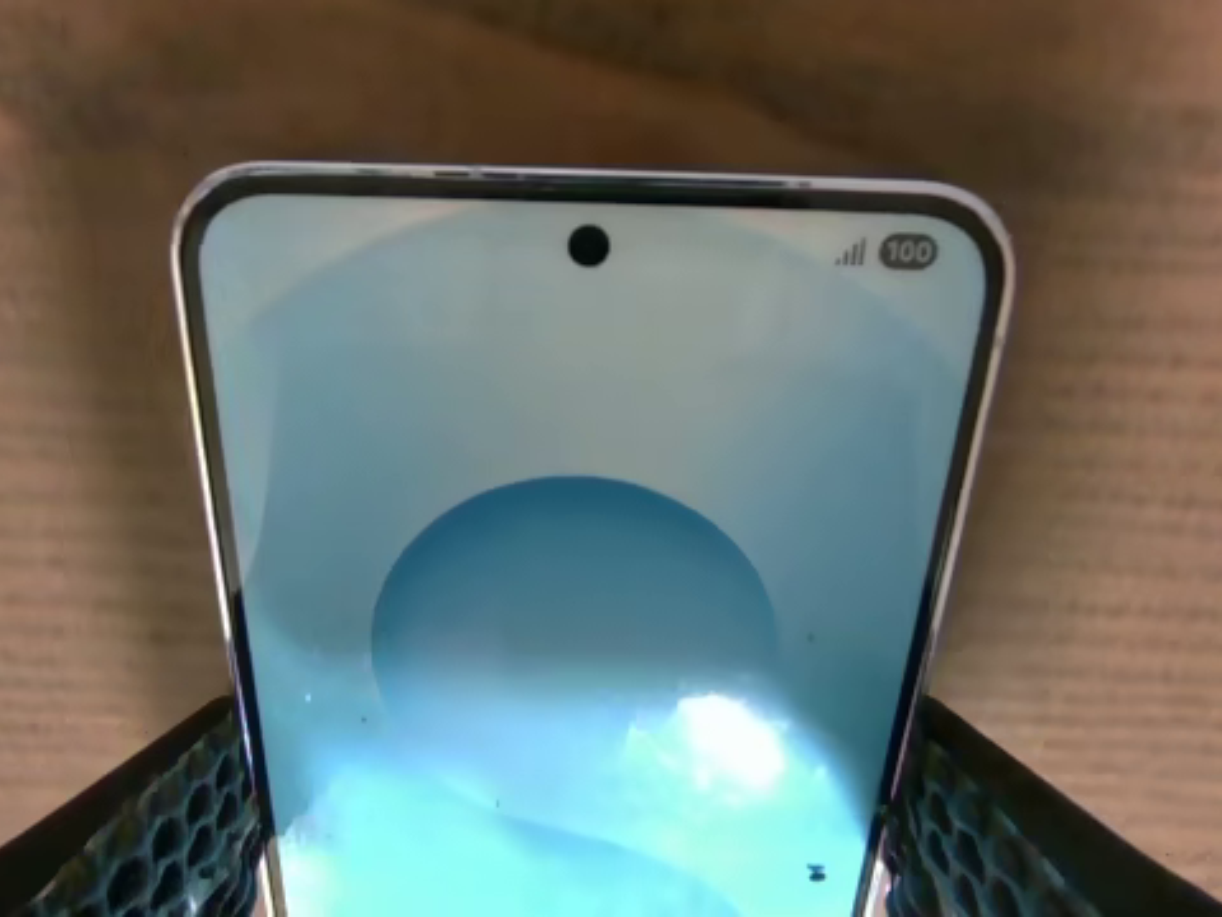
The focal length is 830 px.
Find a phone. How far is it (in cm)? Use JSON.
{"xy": [591, 396], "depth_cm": 7.1}
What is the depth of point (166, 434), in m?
0.082
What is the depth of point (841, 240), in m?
0.066
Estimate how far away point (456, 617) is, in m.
0.079
